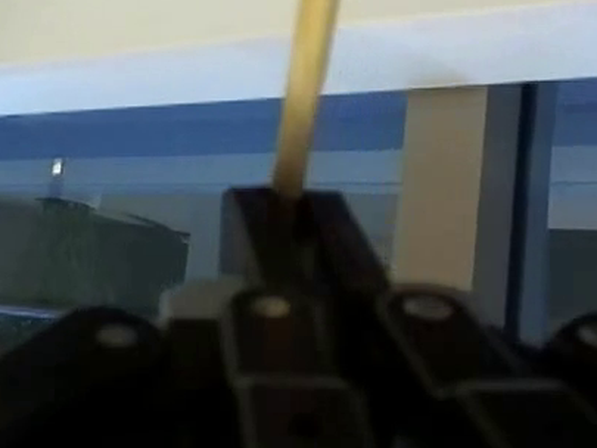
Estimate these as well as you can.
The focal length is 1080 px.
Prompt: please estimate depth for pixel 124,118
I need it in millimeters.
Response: 829mm

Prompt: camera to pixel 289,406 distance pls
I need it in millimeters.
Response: 103mm

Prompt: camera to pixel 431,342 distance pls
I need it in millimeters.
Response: 126mm

